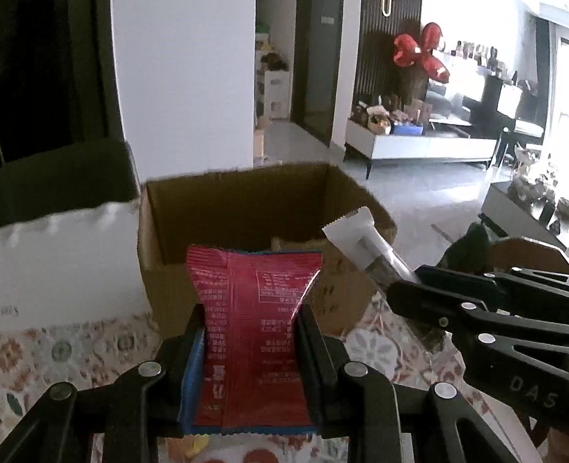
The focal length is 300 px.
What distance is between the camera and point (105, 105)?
40.32 inches

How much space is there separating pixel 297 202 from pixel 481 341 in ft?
1.054

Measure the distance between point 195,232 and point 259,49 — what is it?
12.272 feet

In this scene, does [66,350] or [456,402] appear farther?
[66,350]

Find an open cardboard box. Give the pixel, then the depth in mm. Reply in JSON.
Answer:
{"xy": [236, 216], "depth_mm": 375}

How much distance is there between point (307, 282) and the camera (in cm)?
12.2

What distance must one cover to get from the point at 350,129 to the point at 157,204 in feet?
7.609

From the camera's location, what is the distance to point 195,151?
133.6 cm

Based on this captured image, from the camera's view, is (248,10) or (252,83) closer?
(248,10)

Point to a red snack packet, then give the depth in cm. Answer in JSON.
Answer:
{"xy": [256, 320], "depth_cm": 10.8}

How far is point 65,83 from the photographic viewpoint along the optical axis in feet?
3.344

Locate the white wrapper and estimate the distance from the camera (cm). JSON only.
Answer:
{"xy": [359, 241], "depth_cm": 17.1}

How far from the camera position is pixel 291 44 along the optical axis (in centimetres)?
303.5

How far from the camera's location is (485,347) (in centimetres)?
8.6

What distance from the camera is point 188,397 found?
0.073 metres

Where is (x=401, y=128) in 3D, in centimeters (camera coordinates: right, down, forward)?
(93.2, -79.5, 216.6)

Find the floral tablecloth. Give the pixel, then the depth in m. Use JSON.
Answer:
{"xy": [9, 374], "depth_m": 0.228}

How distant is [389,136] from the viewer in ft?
7.064

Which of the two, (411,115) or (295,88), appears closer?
(411,115)

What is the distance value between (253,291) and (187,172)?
1.377m

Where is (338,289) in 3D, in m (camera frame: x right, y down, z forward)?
(0.054, 0.057, 0.295)
